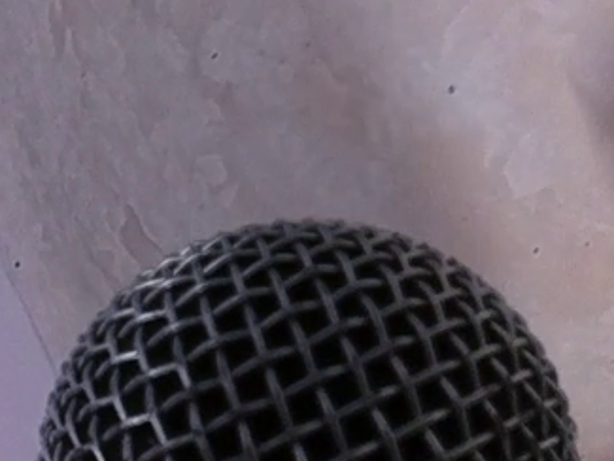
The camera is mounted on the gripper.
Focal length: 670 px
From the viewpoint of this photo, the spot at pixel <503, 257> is 200 millimeters away.
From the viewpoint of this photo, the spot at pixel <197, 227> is 289 millimeters away.
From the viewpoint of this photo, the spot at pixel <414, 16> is 184 millimeters away.
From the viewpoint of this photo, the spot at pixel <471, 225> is 203 millimeters away.
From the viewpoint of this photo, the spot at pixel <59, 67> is 309 millimeters away.
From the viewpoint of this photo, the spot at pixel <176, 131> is 271 millimeters away.
